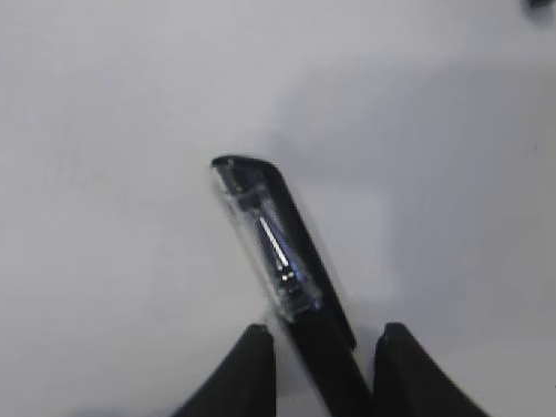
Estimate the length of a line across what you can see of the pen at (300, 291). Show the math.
True size ≈ 1.5 cm
Opposite edges: (271, 305), (331, 278)
Apparent size = √((331 − 271)² + (305 − 278)²) = 66 px
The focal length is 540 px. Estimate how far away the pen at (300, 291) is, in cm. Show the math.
Depth = focal length × true size / apparent size = 540 × 1.5 / 66 = 12.3 cm
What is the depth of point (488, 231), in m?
0.136
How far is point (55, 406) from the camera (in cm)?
11.5
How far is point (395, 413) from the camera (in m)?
0.095
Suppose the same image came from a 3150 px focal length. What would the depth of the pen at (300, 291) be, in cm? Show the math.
Depth = focal length × true size / apparent size = 3150 × 1.5 / 66 = 71.6 cm
